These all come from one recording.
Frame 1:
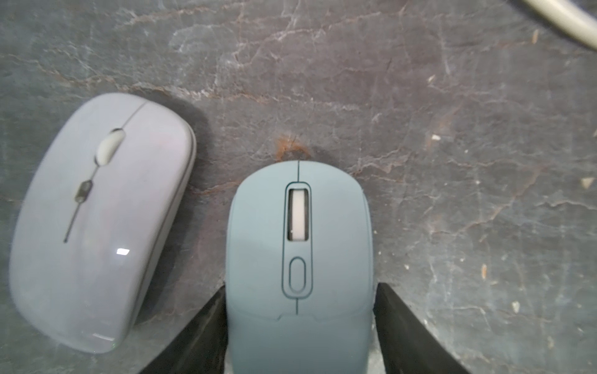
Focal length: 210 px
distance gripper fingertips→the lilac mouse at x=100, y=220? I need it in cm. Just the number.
8.9
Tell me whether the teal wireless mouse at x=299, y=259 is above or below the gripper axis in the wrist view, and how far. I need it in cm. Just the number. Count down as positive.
-3.2
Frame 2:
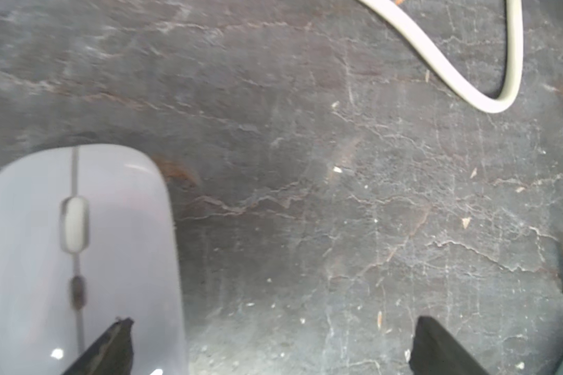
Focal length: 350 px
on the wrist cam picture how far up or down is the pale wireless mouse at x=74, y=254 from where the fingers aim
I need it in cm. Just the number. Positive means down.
-1.1
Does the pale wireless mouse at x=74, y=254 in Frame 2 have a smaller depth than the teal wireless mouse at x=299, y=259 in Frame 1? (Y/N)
N
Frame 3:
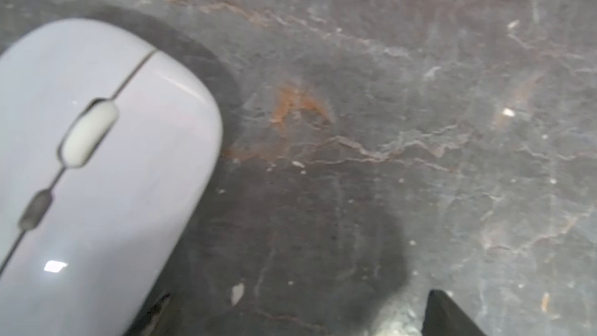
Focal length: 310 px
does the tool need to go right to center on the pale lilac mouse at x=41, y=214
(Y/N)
N
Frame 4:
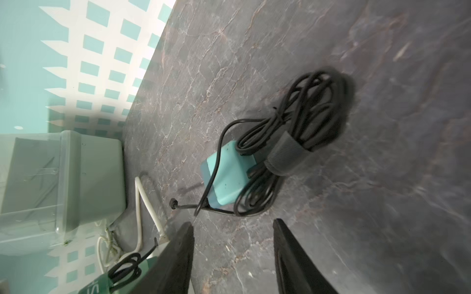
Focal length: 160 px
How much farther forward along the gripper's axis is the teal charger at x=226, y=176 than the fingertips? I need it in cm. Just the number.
4.5
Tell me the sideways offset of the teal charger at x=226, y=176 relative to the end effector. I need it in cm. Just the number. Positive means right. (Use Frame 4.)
-0.5
